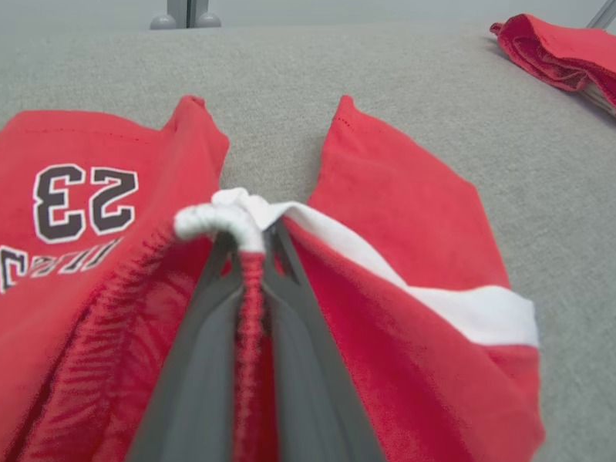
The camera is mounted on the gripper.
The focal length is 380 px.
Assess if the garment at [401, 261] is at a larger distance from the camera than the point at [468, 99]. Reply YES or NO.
NO
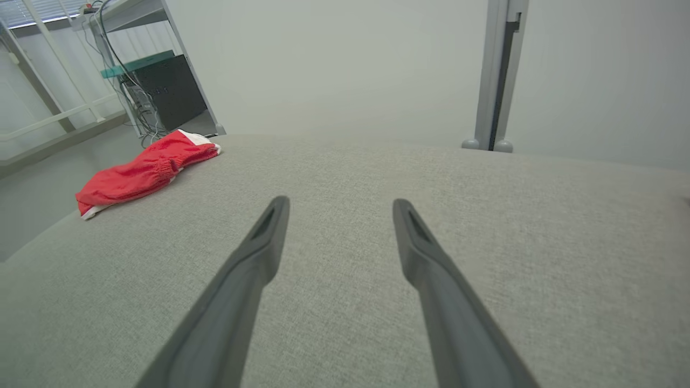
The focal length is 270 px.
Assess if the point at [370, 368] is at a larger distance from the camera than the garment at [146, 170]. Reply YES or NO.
NO
